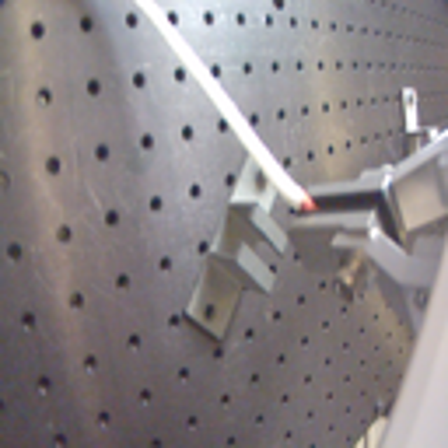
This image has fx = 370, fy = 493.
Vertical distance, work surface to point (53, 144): 0.0 inches
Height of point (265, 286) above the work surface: 1.1 inches
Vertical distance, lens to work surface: 6.9 inches
